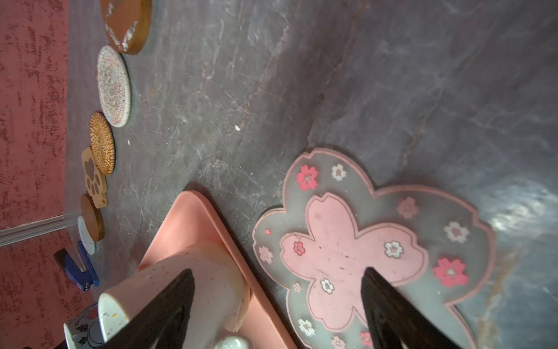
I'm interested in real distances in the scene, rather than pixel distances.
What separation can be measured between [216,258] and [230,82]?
145mm

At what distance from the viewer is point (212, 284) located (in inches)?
6.14

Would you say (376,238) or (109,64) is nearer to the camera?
(376,238)

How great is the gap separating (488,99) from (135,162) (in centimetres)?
38.0

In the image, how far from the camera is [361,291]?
95mm

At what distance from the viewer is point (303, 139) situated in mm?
141

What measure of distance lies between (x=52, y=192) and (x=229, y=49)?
2.847ft

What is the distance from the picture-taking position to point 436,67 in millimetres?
96

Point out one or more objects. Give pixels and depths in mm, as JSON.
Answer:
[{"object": "speckled white cup", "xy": [217, 272], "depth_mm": 164}]

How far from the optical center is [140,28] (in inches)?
8.72

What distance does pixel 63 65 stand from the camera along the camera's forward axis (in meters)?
0.43

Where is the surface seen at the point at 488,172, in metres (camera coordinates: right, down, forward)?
(0.100, 0.001, 0.092)

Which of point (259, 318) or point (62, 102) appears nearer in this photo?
point (259, 318)

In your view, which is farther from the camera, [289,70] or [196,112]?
[196,112]

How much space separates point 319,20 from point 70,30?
50.4cm

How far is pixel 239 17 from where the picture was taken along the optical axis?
155 mm

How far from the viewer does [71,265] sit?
55.9 centimetres

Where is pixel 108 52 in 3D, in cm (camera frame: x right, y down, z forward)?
(-23.6, -15.5, 27.6)
